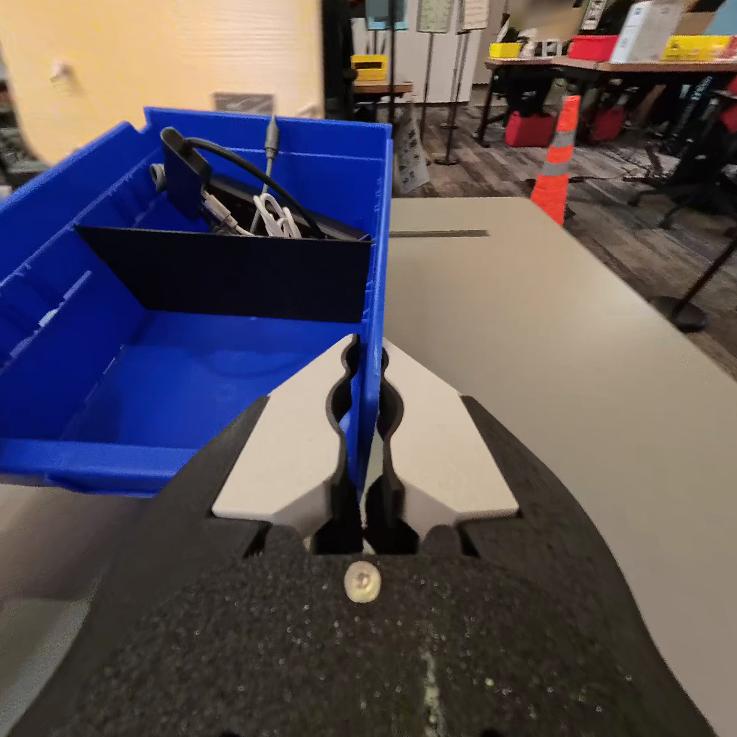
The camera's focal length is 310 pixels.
Estimate how far from the lens pixel (x=138, y=558) is. Roughly 5.6 cm
What is the distance between pixel (x=250, y=522) and pixel (x=111, y=422), measured point to point? Roughly 19.9 cm
how much further back is pixel (x=636, y=263) compared to pixel (x=111, y=422) Roughly 155.9 cm
Depth order question: does pixel (x=36, y=18) come after pixel (x=442, y=597) going away from the camera? True or false? True
What's nearer the camera in this picture, pixel (x=250, y=522) or pixel (x=458, y=420)? Pixel (x=250, y=522)
Quick check: how far is pixel (x=36, y=18) from pixel (x=636, y=263)? Roughly 237.1 cm
